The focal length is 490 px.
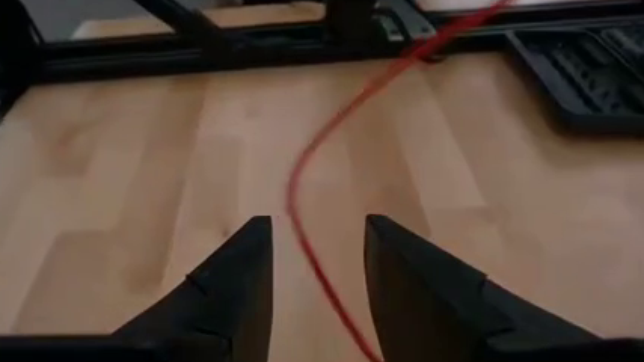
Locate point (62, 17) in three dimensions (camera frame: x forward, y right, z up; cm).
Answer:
(266.0, -151.5, 95.3)

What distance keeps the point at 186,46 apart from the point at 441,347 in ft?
1.68

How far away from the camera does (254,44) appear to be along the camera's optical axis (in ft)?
1.65

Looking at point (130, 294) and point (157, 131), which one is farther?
point (157, 131)

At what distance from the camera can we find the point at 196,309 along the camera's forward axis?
63 millimetres

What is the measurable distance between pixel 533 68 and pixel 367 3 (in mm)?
166

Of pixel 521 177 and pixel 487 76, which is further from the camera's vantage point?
pixel 487 76

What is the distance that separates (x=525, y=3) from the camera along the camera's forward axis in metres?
0.60

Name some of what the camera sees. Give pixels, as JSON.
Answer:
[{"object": "rising strand", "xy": [294, 213]}]

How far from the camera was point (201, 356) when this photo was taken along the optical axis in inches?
1.71

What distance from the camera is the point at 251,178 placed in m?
0.37

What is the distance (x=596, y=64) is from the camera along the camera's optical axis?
0.47 meters

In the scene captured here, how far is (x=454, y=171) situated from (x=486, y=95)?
11.5cm

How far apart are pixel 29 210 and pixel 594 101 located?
455 mm

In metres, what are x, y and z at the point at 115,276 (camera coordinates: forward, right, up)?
(0.302, -0.131, -0.061)

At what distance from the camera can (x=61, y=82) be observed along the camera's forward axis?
19.71 inches

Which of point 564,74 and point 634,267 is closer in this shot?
point 634,267

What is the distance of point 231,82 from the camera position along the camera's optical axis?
490mm
